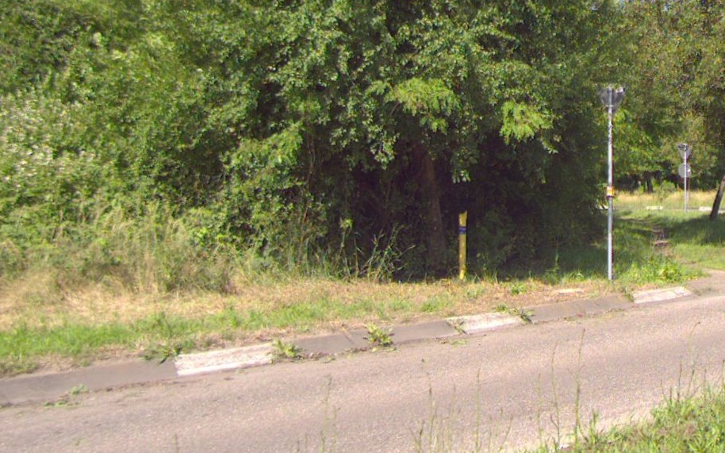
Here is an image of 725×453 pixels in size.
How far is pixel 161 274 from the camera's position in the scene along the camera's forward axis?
32.6 feet

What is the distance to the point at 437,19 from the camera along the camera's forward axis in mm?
9864

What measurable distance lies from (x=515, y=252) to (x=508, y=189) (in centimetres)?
125

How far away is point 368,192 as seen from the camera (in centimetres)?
1325

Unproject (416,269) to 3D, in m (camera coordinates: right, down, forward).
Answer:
(0.92, 0.67, 12.91)

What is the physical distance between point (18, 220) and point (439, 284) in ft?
18.6

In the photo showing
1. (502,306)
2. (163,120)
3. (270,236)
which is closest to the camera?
(502,306)

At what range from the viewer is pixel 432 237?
13511 millimetres

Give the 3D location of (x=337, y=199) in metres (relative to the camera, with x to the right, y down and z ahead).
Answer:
(-0.35, -0.39, 11.85)

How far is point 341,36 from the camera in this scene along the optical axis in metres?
10.5

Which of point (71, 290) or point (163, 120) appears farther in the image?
point (163, 120)

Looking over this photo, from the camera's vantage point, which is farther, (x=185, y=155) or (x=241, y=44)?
(x=185, y=155)

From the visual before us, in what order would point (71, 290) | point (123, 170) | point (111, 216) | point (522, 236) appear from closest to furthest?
point (71, 290), point (111, 216), point (123, 170), point (522, 236)

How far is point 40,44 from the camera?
1889 centimetres

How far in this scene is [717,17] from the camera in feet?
48.6

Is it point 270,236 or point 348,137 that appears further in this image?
point 270,236

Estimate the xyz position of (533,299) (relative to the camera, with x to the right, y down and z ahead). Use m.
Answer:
(2.07, 0.85, 9.33)

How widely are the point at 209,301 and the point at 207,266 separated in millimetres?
1034

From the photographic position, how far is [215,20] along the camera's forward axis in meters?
10.7

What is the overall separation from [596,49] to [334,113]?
4.68m

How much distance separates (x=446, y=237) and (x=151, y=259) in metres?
4.84

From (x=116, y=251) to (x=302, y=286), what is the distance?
237 cm

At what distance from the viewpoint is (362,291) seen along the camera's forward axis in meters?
9.66
